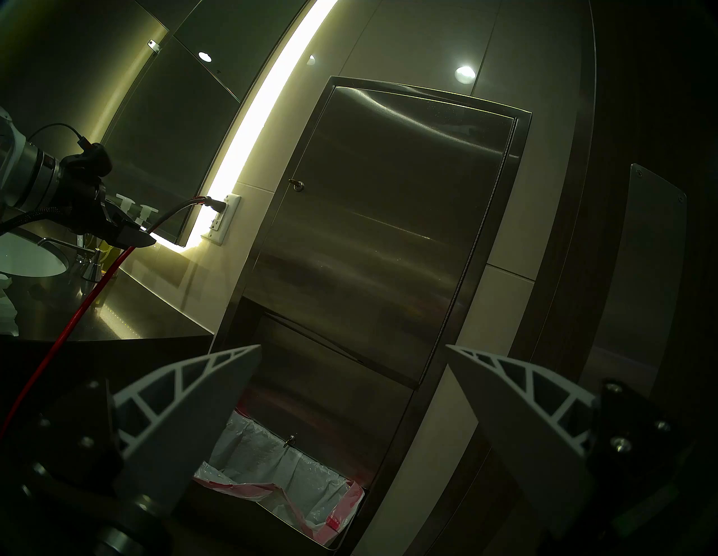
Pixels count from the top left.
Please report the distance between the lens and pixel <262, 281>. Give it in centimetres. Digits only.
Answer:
55.2
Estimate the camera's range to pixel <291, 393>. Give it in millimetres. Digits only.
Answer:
539
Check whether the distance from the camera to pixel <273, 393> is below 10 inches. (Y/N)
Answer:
N
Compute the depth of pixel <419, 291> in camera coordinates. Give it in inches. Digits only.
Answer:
18.2
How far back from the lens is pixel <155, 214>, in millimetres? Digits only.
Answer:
618
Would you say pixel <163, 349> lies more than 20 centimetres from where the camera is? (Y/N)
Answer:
Y
